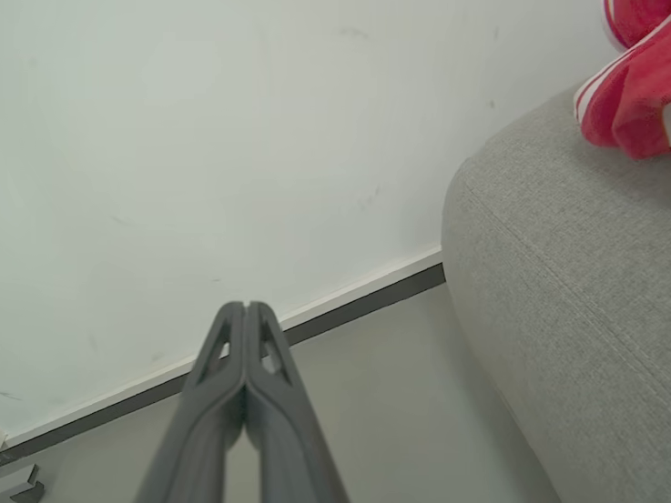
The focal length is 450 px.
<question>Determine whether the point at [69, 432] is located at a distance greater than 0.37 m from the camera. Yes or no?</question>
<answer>Yes.</answer>
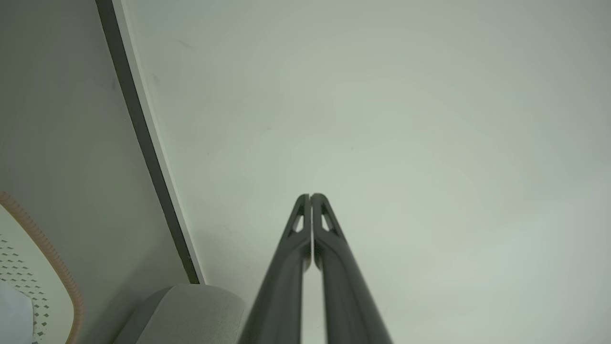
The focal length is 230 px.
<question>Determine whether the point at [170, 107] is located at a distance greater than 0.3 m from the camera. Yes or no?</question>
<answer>Yes.</answer>
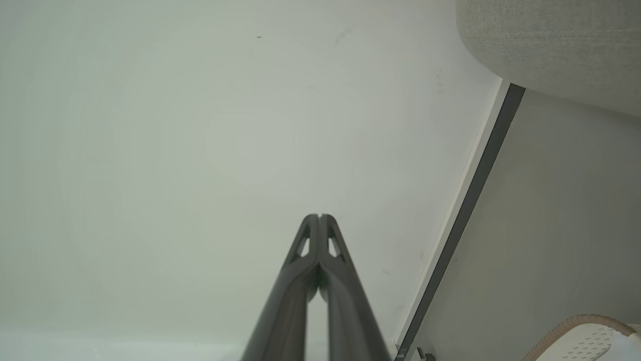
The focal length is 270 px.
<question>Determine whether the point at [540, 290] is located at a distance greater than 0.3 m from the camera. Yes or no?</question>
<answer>Yes.</answer>
